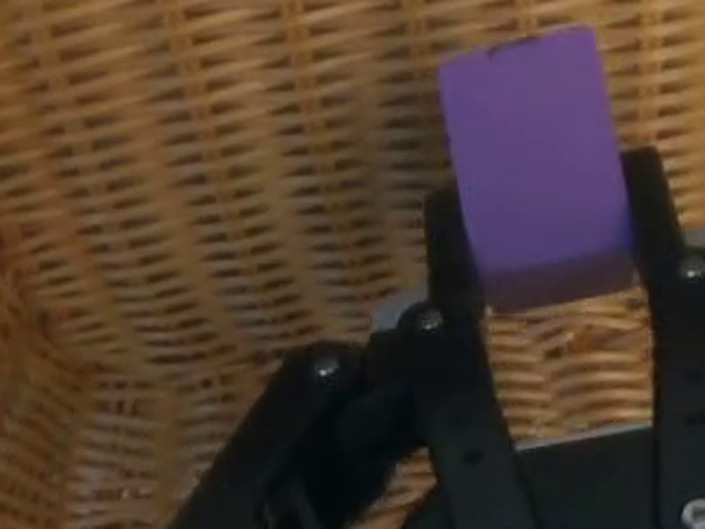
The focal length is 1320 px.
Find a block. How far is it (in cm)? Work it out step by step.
Position in the image: (532, 166)
Edge pixels: (458, 185), (618, 154)
Size in the image = √((618 − 458)² + (185 − 154)²) = 163 px
True size ≈ 2.5 cm
Depth = focal length × true size ÷ size in the image = 1320 × 2.5 ÷ 163 = 20.2 cm
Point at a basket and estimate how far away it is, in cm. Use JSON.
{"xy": [92, 188], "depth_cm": 31.9}
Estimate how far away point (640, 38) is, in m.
0.294
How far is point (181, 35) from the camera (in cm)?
29.6
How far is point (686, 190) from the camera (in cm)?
31.8
